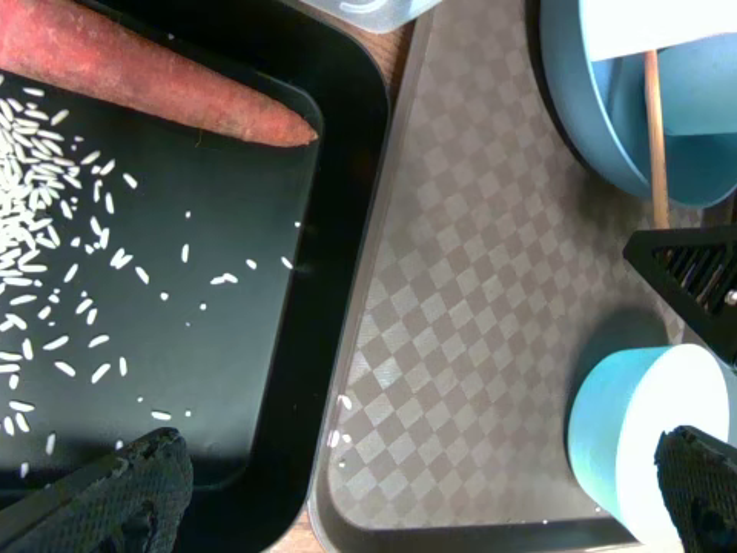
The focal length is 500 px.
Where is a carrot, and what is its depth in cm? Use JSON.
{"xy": [51, 40], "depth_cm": 14.1}
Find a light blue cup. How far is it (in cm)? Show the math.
Location: (654, 390)
Edges: (607, 510), (686, 345)
Apparent size = √((686 − 607)² + (510 − 345)²) = 183 px
Actual size ≈ 10.4 cm
Distance = focal length × actual size / apparent size = 500 × 10.4 / 183 = 28.4 cm
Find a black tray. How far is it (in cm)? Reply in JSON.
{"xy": [269, 186], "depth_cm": 19.8}
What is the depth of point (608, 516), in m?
0.336
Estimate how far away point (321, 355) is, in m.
0.185
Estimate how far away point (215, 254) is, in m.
0.188
